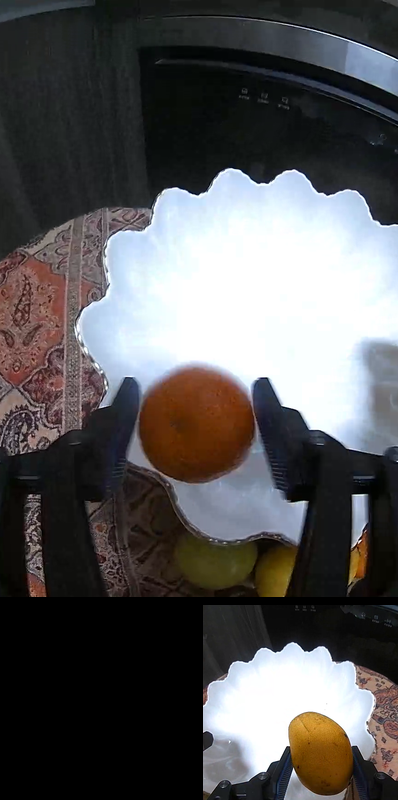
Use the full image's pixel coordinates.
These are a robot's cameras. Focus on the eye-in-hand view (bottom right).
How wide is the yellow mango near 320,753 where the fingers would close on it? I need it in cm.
4.6 cm
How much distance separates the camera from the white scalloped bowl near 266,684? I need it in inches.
9.6 in
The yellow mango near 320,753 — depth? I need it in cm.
9.1 cm
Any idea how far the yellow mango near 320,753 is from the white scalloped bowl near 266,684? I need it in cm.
20.2 cm
